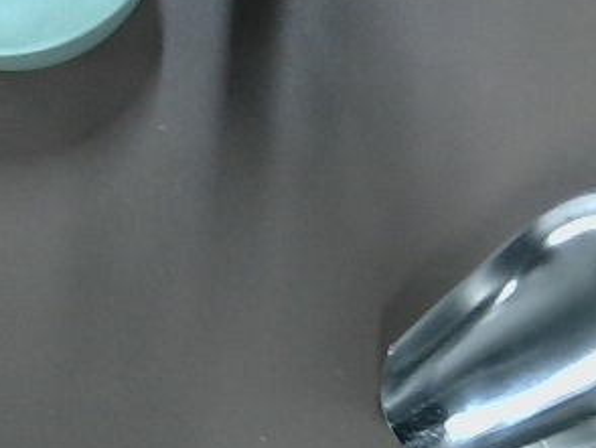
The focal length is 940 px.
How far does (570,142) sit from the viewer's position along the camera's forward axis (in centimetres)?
43.7

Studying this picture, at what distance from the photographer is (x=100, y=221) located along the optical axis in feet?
1.35

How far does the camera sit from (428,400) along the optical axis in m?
0.39

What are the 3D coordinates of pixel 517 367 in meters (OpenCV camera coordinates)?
(0.089, 0.059, 0.386)

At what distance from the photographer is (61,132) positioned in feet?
1.38

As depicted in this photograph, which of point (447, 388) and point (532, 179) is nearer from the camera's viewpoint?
point (447, 388)

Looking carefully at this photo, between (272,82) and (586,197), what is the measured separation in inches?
5.70

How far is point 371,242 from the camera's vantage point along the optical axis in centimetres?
41.9

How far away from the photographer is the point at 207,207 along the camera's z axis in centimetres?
41.7

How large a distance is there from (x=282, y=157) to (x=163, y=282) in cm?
7.8

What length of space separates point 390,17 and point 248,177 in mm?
100

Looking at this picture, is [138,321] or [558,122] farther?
[558,122]

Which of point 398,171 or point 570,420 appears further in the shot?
point 398,171

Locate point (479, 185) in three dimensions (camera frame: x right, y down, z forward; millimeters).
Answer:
(80, -16, 429)

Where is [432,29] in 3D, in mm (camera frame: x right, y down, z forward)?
(61, -88, 447)

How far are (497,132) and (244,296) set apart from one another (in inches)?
5.35

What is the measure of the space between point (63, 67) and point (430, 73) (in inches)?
6.55

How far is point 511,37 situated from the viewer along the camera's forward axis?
44.8 centimetres

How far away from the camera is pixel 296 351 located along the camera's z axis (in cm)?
40.4

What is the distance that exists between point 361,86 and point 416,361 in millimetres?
130

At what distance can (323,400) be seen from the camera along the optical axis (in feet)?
1.31
